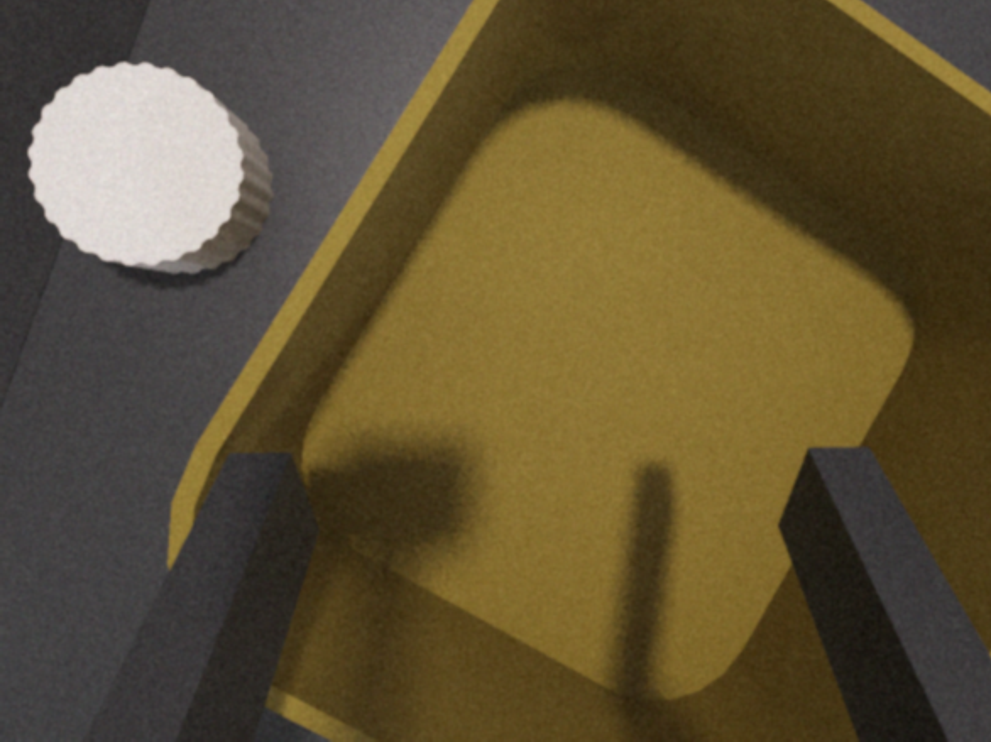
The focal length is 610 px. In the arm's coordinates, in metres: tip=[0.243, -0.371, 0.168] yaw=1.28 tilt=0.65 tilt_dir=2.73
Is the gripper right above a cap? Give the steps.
Cap: at (149, 169)
Where the gripper would land if lowered straight down: (519, 418)
Offset right in the picture: about -0.104 m
Offset up in the picture: about 0.076 m
Picture right, in the arm's axes = (cos(yaw), sin(yaw)) = (cos(1.28), sin(1.28)) = (0.287, 0.958)
Picture up, in the arm's axes = (-sin(yaw), cos(yaw)) = (-0.958, 0.287)
Move = offset right * picture right + offset up * picture up = -0.104 * (0.287, 0.958) + 0.076 * (-0.958, 0.287) = (-0.103, -0.078) m
Goal = tip + move = (0.243, -0.371) + (-0.103, -0.078) = (0.140, -0.449) m
Length of the move = sqrt((-0.103)^2 + (-0.078)^2) = 0.129 m
Lined up (within 0.02 m)? 0.129 >= 0.02, so no
